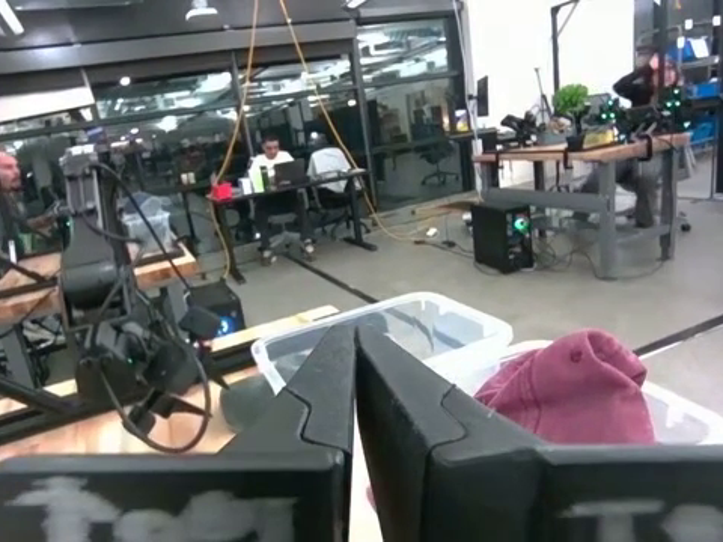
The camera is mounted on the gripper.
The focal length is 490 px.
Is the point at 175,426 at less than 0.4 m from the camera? No
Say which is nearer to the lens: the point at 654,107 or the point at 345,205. Of the point at 654,107 and the point at 345,205, the lower depth value goes to the point at 654,107.
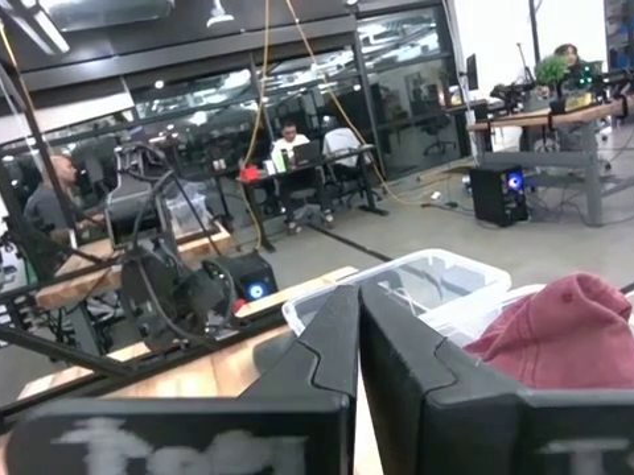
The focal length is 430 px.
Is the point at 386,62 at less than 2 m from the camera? No
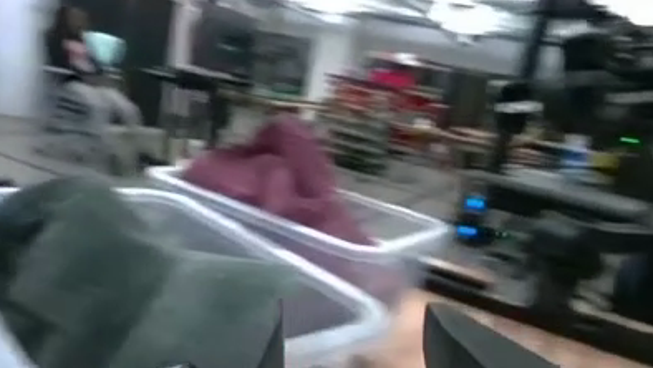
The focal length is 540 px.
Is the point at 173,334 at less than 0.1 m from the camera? No
